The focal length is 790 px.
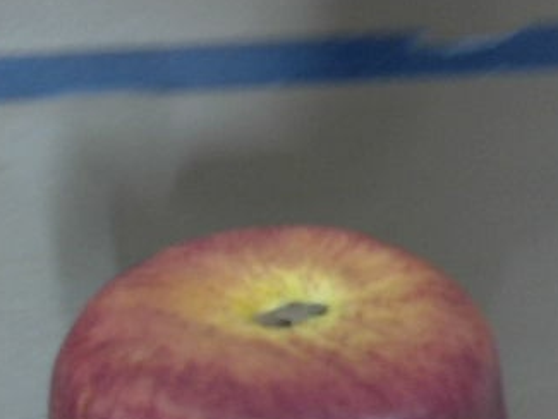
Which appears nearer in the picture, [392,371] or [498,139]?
[392,371]

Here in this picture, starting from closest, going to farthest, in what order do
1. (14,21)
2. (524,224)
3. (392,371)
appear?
(392,371) < (14,21) < (524,224)

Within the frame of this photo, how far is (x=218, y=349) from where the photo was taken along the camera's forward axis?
0.401 ft

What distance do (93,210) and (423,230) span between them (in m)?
0.087

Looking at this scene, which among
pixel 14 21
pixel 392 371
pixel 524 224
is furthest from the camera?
pixel 524 224

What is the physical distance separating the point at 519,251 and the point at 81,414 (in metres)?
0.138

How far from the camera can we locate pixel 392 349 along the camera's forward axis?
0.127 m

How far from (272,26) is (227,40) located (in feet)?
0.037

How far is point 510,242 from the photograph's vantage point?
8.52 inches

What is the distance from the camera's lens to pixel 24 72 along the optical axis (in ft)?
0.634

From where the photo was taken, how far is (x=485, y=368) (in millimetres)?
143

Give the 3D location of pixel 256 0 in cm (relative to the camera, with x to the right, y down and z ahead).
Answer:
(-0.5, -5.1, 19.3)

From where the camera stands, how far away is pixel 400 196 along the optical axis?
210 mm

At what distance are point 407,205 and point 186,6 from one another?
76mm

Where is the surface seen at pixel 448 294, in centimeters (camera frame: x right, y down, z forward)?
(3.0, 1.5, 14.3)

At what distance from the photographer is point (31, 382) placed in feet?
0.714

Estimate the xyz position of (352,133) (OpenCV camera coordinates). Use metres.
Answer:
(0.019, -0.019, 0.204)

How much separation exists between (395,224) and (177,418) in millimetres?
114

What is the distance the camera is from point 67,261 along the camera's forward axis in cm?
20.8

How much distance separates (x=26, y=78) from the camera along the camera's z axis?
0.194 metres

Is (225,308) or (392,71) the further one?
(392,71)

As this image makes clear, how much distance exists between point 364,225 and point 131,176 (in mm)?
62
